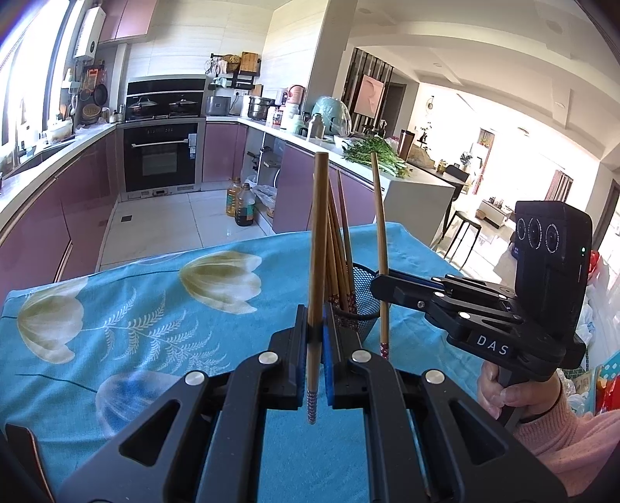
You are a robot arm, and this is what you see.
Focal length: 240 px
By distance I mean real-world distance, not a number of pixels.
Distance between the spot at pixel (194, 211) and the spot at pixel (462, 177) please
About 2.81m
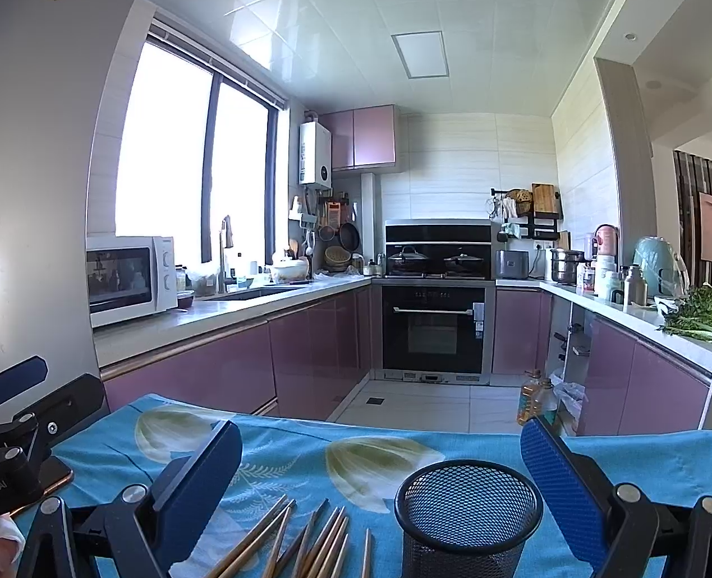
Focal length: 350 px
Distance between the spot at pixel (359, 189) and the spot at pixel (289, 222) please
About 0.83m
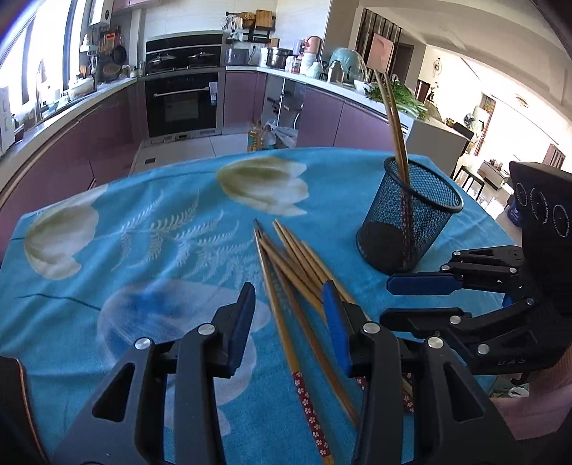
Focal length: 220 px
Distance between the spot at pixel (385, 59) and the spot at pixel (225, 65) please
About 2.69m
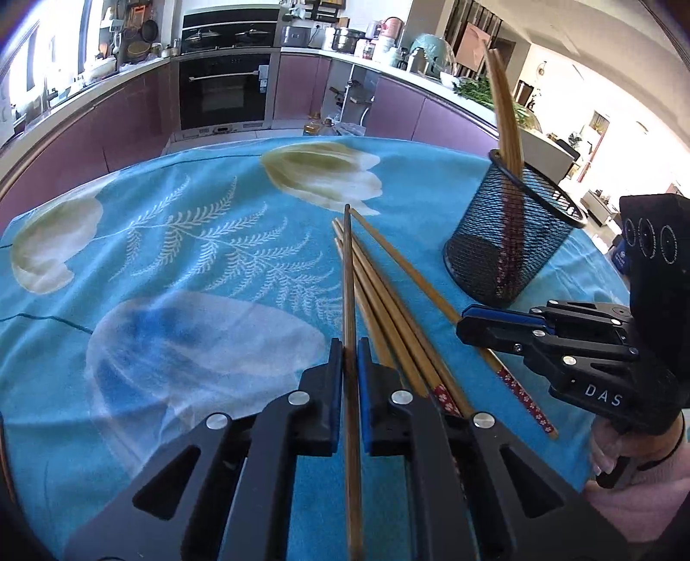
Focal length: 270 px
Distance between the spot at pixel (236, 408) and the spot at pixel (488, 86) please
About 1.05m
